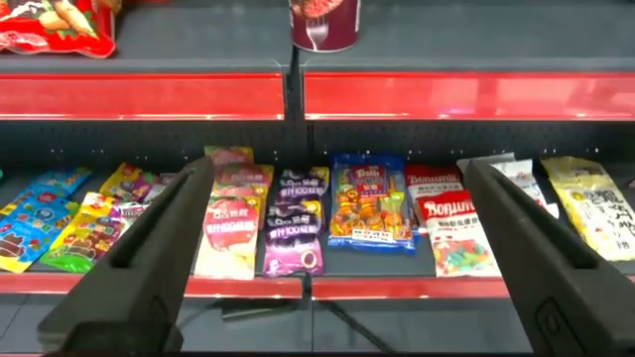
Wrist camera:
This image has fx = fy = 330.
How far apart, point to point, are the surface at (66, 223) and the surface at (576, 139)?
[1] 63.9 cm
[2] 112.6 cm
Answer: 2
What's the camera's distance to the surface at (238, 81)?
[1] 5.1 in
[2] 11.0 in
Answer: 2
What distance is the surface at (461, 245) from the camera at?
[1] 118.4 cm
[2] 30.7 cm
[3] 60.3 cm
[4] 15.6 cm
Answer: 3
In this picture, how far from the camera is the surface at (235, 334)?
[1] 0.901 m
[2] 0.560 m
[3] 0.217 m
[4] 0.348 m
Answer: 1
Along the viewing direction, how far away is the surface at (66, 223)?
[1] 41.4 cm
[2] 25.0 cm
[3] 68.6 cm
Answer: 3
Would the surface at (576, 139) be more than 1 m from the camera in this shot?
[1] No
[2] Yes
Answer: 1
